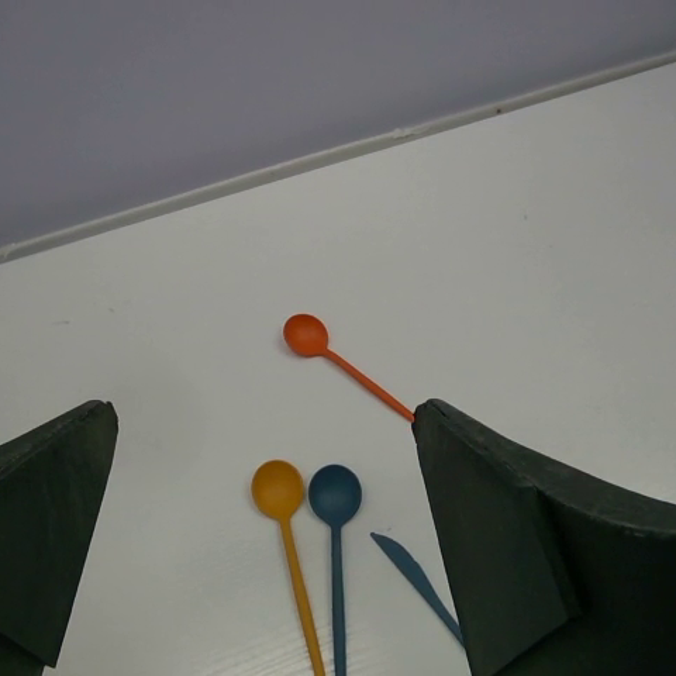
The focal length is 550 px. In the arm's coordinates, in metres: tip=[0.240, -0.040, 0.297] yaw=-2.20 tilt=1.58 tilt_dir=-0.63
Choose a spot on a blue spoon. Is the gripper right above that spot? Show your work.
Blue spoon: pixel (334, 489)
Going straight down, the gripper lands at: (333, 637)
Gap right in the image ≈ 0.008 m
Gap up in the image ≈ 0.103 m
Image right, in the arm's axes = (cos(yaw), sin(yaw)) = (cos(-2.20), sin(-2.20)) = (-0.589, -0.808)
Image up, in the arm's axes = (-sin(yaw), cos(yaw)) = (0.808, -0.589)
Move = gap right * image right + gap up * image up = 0.008 * (-0.589, -0.808) + 0.103 * (0.808, -0.589) = (0.079, -0.067) m
Target = tip + move = (0.240, -0.040) + (0.079, -0.067) = (0.319, -0.107) m
Length of the move = sqrt(0.079^2 + (-0.067)^2) = 0.104 m
Lined up (within 0.02 m)? 0.104 >= 0.02, so no
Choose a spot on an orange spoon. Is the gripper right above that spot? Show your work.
Orange spoon: pixel (306, 337)
Going straight down, the gripper lands at: (333, 637)
Gap right in the image ≈ -0.009 m
Gap up in the image ≈ 0.256 m
Image right, in the arm's axes = (cos(yaw), sin(yaw)) = (cos(-2.20), sin(-2.20)) = (-0.589, -0.808)
Image up, in the arm's axes = (-sin(yaw), cos(yaw)) = (0.808, -0.589)
Move = gap right * image right + gap up * image up = -0.009 * (-0.589, -0.808) + 0.256 * (0.808, -0.589) = (0.212, -0.144) m
Target = tip + move = (0.240, -0.040) + (0.212, -0.144) = (0.452, -0.184) m
Length of the move = sqrt(0.212^2 + (-0.144)^2) = 0.256 m
Lined up (within 0.02 m)? 0.256 >= 0.02, so no
